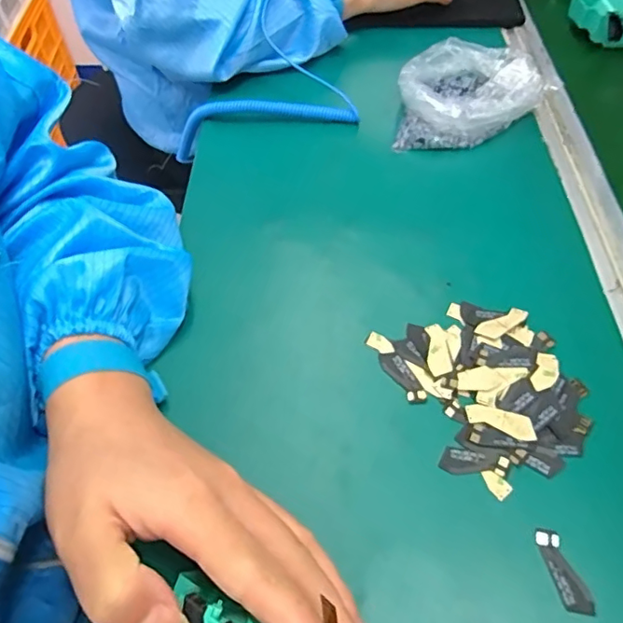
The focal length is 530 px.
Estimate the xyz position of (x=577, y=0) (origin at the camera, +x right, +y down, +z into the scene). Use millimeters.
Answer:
(278, -327, 530)

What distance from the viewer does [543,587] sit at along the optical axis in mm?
282

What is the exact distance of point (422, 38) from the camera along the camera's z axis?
0.55 meters

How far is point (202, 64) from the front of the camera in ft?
1.50

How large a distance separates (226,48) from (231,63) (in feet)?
0.05

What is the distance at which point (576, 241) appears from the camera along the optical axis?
39.6cm

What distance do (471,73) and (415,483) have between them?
37.9cm

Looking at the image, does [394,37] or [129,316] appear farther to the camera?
[394,37]

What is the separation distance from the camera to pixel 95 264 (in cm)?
29.1

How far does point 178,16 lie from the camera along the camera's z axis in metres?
0.43

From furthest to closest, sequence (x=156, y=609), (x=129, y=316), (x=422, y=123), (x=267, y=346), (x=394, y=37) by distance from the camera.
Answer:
(x=394, y=37)
(x=422, y=123)
(x=267, y=346)
(x=129, y=316)
(x=156, y=609)

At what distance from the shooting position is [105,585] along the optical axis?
0.20 m

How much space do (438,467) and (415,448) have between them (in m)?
0.01

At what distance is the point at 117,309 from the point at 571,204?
13.51 inches

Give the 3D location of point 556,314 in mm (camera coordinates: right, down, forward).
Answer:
(158, -1, 358)

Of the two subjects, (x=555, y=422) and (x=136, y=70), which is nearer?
(x=555, y=422)

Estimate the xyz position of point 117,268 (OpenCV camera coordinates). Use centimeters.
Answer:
(-11.1, -2.6, 29.9)

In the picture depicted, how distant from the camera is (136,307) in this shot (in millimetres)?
321

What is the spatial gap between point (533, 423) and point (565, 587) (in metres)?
0.08

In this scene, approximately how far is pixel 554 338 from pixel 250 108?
1.018 feet

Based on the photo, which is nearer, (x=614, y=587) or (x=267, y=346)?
(x=614, y=587)

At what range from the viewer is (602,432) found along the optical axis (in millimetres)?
321

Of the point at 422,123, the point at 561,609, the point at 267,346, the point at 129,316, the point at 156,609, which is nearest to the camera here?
the point at 156,609
